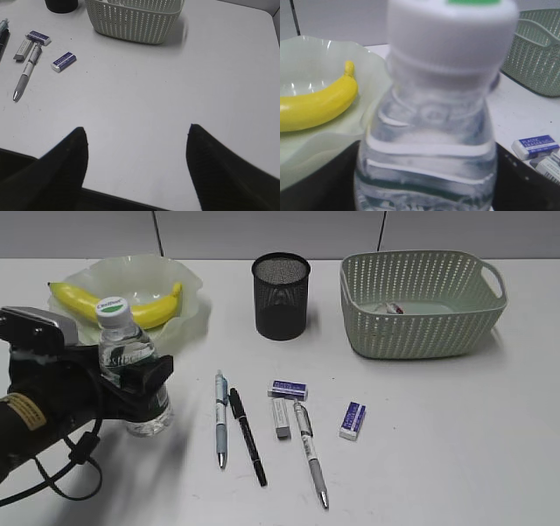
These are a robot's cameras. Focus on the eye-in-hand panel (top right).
**Find the depth of the spot at (334, 93).**
244 mm.

**How far apart, point to point, are the spot at (330, 165) and the spot at (530, 182)?**
77 mm.

**What's the distance to the spot at (304, 19) from the camera position?**
362 mm.

**From the camera, how far is the spot at (530, 182)?**
77 mm.

**Where along the depth axis is the spot at (366, 53), counting from the camera?**
290 mm.

